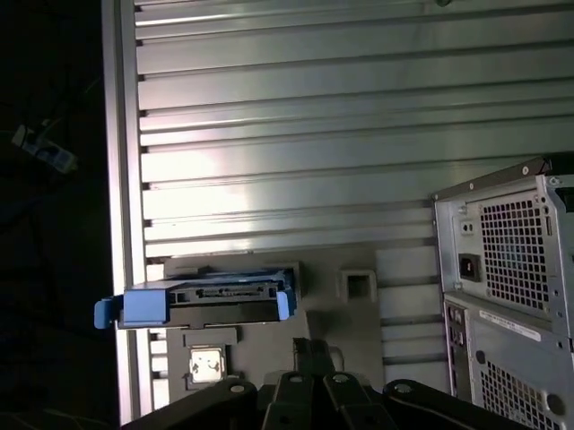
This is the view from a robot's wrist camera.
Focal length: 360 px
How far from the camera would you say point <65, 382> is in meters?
Point <65, 382> sits about 1.202 m away.

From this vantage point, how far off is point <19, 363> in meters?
Approximately 1.204 m.

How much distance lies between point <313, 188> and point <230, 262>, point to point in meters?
Somewhere around 0.116 m.

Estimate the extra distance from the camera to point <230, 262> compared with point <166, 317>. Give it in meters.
Looks like 0.156 m.

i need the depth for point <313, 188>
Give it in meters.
Approximately 0.373 m.

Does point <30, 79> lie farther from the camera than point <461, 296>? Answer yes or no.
yes

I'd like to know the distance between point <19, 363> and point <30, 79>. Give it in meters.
Somewhere around 0.993 m.

